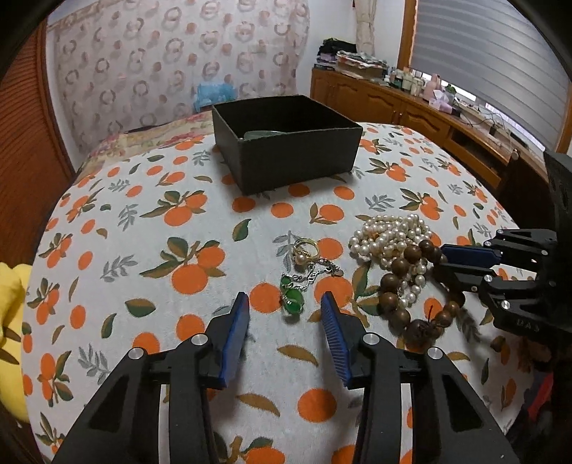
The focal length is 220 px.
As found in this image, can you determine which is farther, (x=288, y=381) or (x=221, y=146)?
(x=221, y=146)

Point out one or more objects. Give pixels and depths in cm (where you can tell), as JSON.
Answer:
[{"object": "silver chain", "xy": [293, 299]}, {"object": "yellow plush toy", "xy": [11, 331]}, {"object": "green bangle", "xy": [259, 134]}, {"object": "black open box", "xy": [286, 139], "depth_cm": 16.6}, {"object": "gold ring", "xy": [305, 247]}, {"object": "wooden cabinet", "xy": [411, 111], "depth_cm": 104.9}]

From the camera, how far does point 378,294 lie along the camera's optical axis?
142 mm

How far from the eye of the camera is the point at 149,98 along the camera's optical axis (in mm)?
1305

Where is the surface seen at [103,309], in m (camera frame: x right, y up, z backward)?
(-0.135, -0.050, -0.116)

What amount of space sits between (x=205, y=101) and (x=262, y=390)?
6.717 feet

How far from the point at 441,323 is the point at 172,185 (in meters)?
0.264

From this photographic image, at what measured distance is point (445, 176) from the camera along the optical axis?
0.871 feet

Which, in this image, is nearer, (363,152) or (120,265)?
(120,265)

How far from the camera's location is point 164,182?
0.681 feet

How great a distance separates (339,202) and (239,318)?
0.473ft

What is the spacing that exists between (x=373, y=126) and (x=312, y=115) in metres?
0.165

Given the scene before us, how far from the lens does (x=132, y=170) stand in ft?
0.735

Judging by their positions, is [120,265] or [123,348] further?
[120,265]

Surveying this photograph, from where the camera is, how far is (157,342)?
0.110 metres

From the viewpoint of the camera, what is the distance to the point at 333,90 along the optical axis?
63.81 inches

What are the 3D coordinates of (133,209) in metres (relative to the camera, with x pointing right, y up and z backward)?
(-0.152, 0.033, -0.181)

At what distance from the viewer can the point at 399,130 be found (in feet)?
1.175
